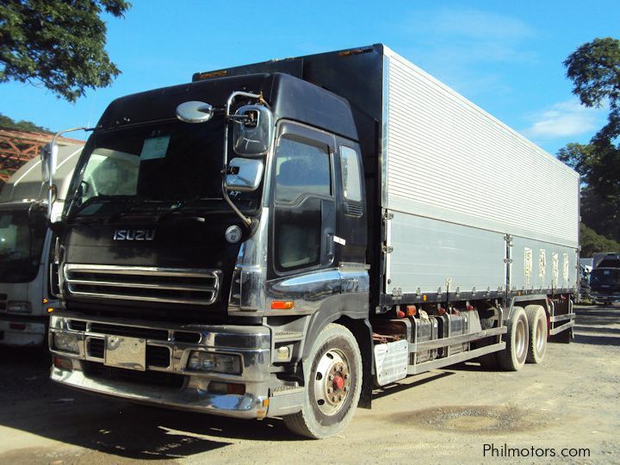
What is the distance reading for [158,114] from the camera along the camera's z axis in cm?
539

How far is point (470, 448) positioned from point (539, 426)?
1257 mm

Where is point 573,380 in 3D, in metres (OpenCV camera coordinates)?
(4.04, 2.26, 9.12)

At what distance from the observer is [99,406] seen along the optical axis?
6605 millimetres

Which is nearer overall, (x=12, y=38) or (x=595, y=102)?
(x=12, y=38)

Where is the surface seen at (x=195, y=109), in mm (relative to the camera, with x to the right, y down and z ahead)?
(-875, -941, 4574)

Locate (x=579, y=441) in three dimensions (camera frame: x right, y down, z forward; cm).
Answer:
(257, 199, 569)

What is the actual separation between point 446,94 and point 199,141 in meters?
4.08

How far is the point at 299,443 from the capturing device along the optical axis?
533cm

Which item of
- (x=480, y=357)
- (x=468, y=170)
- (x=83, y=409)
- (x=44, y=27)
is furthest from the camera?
(x=44, y=27)

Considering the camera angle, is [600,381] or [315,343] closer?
[315,343]

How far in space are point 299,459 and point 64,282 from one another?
2562 mm

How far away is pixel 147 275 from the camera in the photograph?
477 centimetres

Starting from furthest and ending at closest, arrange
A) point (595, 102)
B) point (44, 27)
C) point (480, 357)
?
point (595, 102) > point (44, 27) > point (480, 357)

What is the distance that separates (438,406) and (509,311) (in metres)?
3.32

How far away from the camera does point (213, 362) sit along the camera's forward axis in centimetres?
448

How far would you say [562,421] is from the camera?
646cm

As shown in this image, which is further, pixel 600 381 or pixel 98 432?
pixel 600 381

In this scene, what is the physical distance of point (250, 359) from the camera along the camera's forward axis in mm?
4375

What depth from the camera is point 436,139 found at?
24.5 ft

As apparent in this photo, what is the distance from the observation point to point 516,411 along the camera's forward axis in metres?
6.93

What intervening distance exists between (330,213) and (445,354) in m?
3.32

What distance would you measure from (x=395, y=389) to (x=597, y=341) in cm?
899
